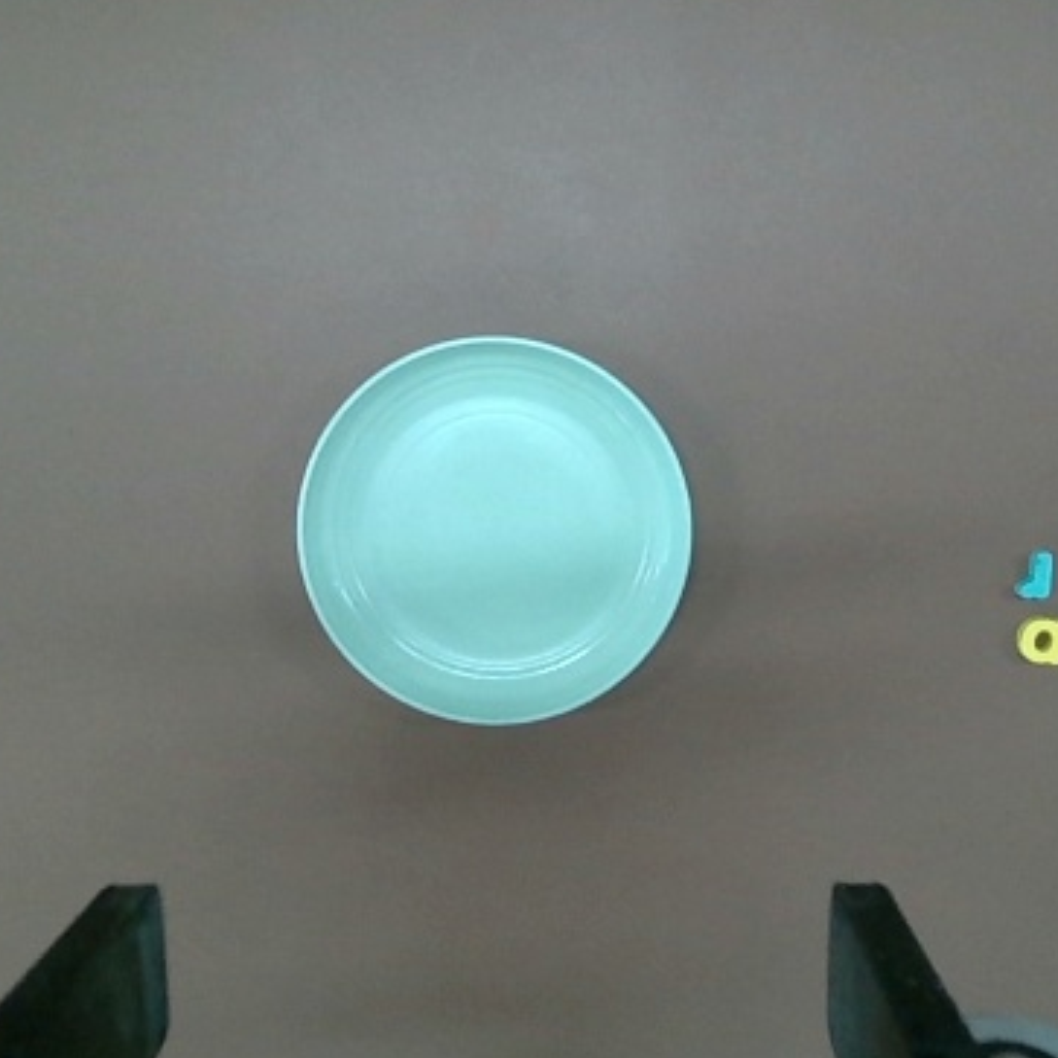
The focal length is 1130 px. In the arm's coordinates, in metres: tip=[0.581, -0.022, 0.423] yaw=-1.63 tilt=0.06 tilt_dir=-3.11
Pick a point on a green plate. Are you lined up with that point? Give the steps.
Green plate: pixel (494, 511)
Where the gripper would land: (547, 482)
Gap right in the picture ≈ -0.028 m
Gap up in the picture ≈ -0.015 m
Picture right, in the arm's axes = (cos(yaw), sin(yaw)) = (cos(-1.63), sin(-1.63)) = (-0.059, -0.998)
Picture up, in the arm's axes = (-sin(yaw), cos(yaw)) = (0.998, -0.059)
Move = gap right · picture right + gap up · picture up = -0.028 · (-0.059, -0.998) + (-0.015) · (0.998, -0.059) = (-0.013, 0.029) m
Goal = tip + move = (0.581, -0.022) + (-0.013, 0.029) = (0.568, 0.007) m
Length of the move = √((-0.013)² + 0.029²) = 0.032 m
Lined up (within 0.02 m)? 0.032 ≥ 0.02, so no
